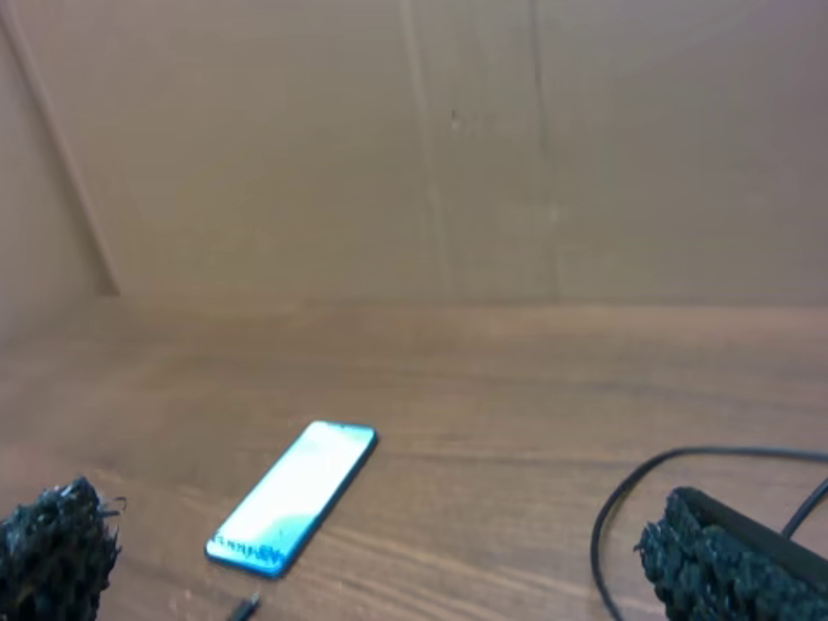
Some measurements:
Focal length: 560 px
What left-right shift would put the TCP in line with the phone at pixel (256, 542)?
=> 10.2 centimetres to the left
Distance the end effector must still advance to draw even with the phone?
=> 23.3 centimetres
Relative to the claw's center line in the wrist camera, how far up or down is the phone?
=> 26.0 centimetres down
